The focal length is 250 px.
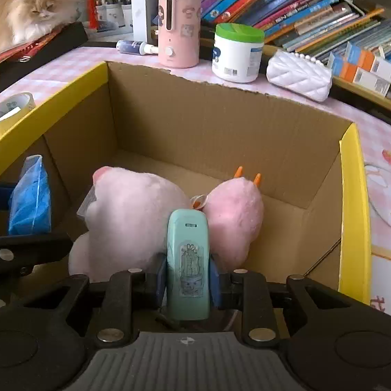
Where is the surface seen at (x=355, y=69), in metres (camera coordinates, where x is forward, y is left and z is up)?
(0.424, -0.343, 0.266)

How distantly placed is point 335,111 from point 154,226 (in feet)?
1.425

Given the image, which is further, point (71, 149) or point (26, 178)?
point (71, 149)

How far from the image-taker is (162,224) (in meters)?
0.159

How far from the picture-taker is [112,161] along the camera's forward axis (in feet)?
0.965

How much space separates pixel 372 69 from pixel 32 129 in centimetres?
59.7

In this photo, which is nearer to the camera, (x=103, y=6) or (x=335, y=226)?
(x=335, y=226)

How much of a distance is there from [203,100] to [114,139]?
126 millimetres

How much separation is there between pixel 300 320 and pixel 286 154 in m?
0.183

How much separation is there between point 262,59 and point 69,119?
412 millimetres

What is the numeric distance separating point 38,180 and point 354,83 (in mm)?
585

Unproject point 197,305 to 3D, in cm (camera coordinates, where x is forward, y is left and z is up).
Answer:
(11.6, -0.1, -5.2)

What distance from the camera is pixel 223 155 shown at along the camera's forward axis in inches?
10.07

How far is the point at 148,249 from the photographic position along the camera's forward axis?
15.5cm

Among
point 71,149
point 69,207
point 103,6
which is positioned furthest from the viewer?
point 103,6

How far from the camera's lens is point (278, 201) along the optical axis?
0.270 m

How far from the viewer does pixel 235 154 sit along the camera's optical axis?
24.9 cm

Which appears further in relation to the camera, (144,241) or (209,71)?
(209,71)

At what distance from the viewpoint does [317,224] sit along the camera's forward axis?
20.1 centimetres

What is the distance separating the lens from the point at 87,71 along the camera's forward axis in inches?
8.03

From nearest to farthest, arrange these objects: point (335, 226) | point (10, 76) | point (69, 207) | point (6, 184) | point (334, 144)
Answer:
point (6, 184) < point (335, 226) < point (334, 144) < point (69, 207) < point (10, 76)

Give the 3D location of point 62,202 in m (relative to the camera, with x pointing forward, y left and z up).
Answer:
(0.234, 0.132, -0.006)

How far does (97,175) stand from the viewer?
0.184m
